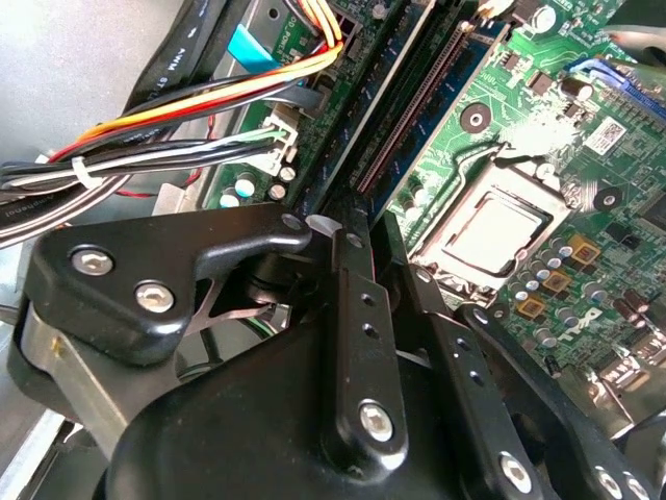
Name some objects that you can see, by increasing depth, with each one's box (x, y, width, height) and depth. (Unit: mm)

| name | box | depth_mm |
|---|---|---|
| black cable | [187, 0, 64, 85] | 98 |
| black cable | [125, 0, 85, 109] | 100 |
| blue cable | [228, 25, 53, 49] | 110 |
| multicolored wire bundle | [0, 0, 343, 248] | 116 |
| blue cable | [565, 58, 101, 63] | 138 |
| green motherboard | [273, 0, 393, 369] | 166 |
| black cable | [200, 328, 23, 34] | 238 |

